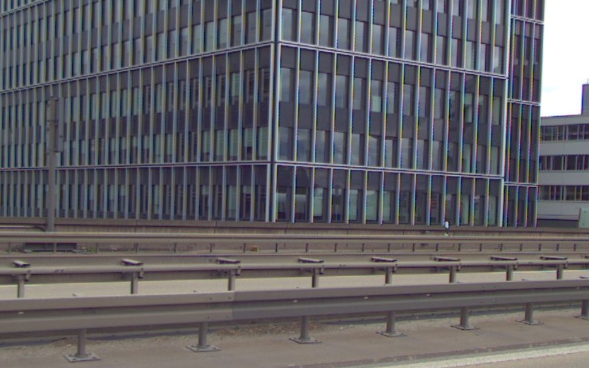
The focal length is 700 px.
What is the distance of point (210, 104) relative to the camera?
55.3 meters

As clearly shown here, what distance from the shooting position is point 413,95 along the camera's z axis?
58.0m

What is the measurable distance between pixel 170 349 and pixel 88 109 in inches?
2484

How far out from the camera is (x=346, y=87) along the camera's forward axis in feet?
179

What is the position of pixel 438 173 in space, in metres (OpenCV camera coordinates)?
(11.99, -0.83, 59.58)

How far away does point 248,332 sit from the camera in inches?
317

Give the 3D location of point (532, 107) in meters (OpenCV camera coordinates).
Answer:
(25.72, -7.86, 77.98)

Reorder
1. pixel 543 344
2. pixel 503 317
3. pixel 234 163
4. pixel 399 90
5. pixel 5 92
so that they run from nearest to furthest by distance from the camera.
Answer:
pixel 543 344 → pixel 503 317 → pixel 234 163 → pixel 399 90 → pixel 5 92

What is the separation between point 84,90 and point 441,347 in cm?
6305

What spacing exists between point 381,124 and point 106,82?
1030 inches

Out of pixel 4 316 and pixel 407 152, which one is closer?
pixel 4 316

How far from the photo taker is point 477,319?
977cm

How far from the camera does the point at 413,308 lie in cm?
1003

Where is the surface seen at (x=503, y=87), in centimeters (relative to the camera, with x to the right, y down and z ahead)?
(1831, -815, 6319)

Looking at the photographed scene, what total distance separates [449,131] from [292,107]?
15566 mm

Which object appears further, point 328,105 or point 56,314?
point 328,105

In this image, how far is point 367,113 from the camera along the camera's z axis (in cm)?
5618

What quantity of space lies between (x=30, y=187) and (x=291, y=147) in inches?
1372

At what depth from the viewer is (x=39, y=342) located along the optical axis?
6902 millimetres

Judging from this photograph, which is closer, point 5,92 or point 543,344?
point 543,344

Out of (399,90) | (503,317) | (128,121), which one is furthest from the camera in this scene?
(128,121)

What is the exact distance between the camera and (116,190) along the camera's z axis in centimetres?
6325

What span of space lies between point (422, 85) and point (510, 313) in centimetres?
4991
